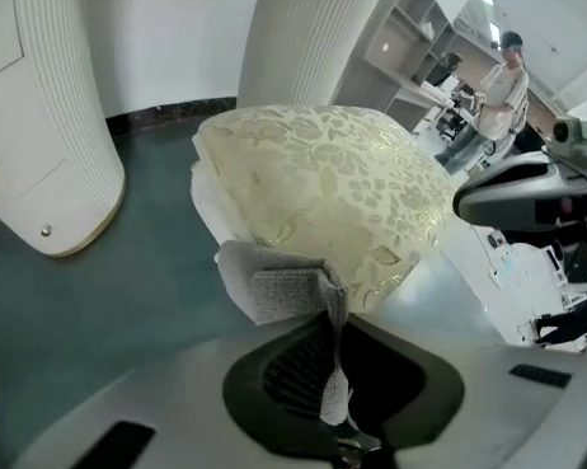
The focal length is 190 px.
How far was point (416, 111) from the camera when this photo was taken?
1142mm

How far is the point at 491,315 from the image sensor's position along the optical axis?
1029mm

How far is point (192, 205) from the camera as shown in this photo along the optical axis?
59.6 cm

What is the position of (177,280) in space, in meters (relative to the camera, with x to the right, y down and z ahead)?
(-0.309, 0.121, 0.489)

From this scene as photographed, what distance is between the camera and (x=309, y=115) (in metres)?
0.202

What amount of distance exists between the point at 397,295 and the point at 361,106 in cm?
105.2

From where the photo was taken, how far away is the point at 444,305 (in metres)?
0.612

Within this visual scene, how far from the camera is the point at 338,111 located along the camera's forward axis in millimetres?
232

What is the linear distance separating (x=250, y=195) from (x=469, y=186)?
6.92 inches

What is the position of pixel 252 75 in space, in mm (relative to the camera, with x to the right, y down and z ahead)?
(-127, -407, 416)

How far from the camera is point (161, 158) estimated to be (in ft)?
2.140

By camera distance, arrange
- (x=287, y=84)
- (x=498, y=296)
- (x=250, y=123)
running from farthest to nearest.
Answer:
(x=498, y=296)
(x=287, y=84)
(x=250, y=123)

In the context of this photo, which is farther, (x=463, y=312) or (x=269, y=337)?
(x=463, y=312)

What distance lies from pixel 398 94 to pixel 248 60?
2.686ft

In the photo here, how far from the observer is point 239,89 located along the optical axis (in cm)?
48.7

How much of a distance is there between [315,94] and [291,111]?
0.358 metres

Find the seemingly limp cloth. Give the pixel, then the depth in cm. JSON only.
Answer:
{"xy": [273, 285], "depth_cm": 12.7}

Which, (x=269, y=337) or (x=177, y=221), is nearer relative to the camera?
(x=269, y=337)
